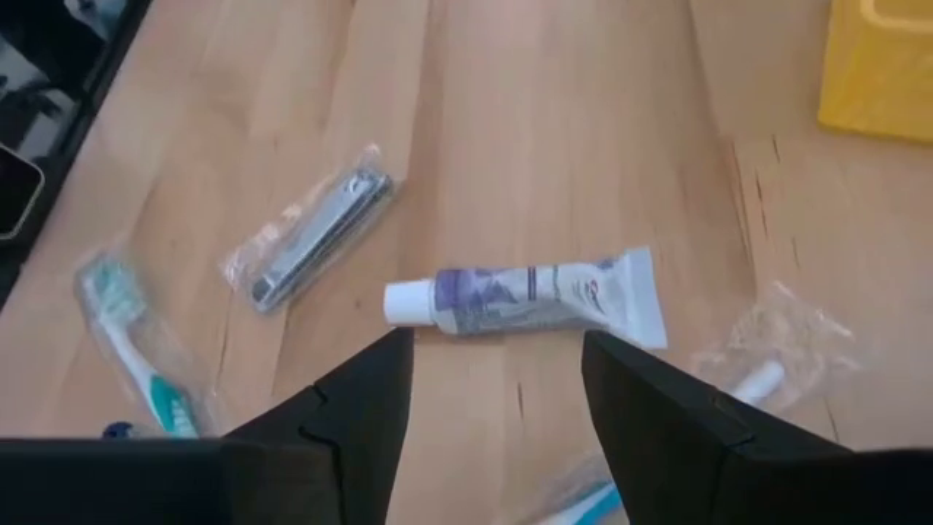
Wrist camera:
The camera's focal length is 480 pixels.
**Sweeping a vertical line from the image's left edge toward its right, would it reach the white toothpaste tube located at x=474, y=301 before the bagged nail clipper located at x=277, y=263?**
no

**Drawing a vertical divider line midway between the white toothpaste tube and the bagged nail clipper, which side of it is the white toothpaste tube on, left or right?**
right

